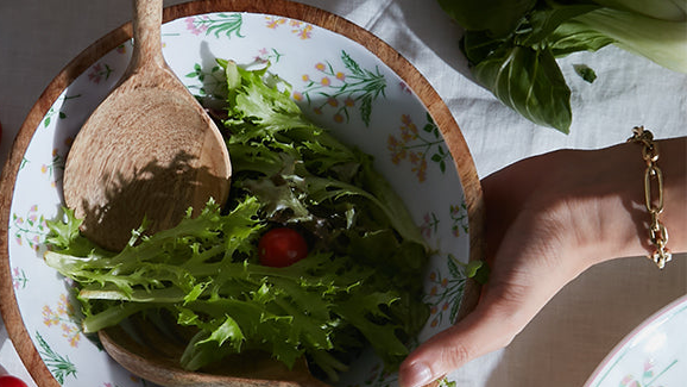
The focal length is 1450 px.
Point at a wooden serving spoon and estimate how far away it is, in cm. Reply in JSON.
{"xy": [150, 99], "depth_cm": 73.4}
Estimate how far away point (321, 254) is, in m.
0.748
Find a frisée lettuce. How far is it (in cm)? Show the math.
Location: (225, 248)
Edges: (45, 260), (422, 241)
Apparent size = √((422 - 45)² + (260 - 241)²) = 377 px
Physical size ≈ 19.2 cm
Distance from the camera = focal length · physical size / apparent size = 1450 · 19.2 / 377 = 73.8 cm
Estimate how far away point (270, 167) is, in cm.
76.4
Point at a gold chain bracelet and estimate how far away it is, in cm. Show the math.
Location: (653, 195)
Edges: (642, 126), (663, 269)
Apparent size = √((663 - 642)² + (269 - 126)²) = 145 px
Physical size ≈ 7.6 cm
Distance from the camera = focal length · physical size / apparent size = 1450 · 7.6 / 145 = 76.0 cm
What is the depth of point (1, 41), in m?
0.840
